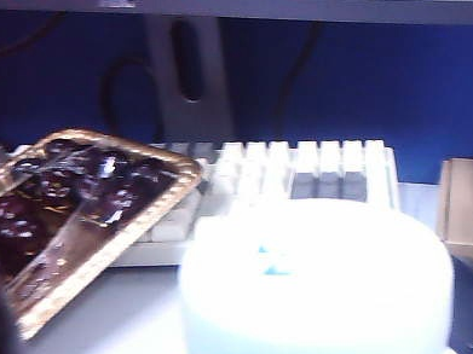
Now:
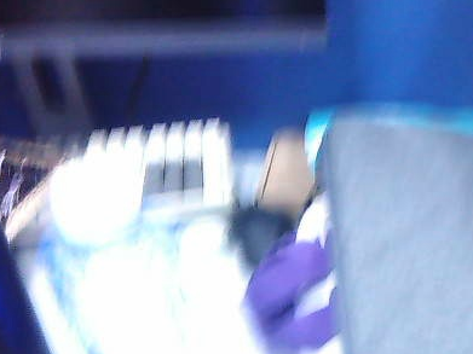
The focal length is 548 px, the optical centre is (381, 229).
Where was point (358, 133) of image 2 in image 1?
out of view
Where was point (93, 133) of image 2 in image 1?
[229, 136]
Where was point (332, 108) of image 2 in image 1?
out of view
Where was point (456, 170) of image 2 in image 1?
out of view
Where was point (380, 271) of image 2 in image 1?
out of view
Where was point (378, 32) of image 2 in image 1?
out of view
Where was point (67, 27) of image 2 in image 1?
out of view
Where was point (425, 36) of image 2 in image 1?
out of view
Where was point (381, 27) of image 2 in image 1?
out of view
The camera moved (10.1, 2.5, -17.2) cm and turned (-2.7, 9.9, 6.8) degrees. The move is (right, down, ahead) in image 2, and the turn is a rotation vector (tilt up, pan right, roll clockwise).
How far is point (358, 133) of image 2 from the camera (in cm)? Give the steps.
Same point in image 1: out of view, so can't triangulate
Depth by eye ≈ 51.0 cm
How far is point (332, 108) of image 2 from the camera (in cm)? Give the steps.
Same point in image 1: out of view, so can't triangulate
Depth by eye ≈ 71.0 cm
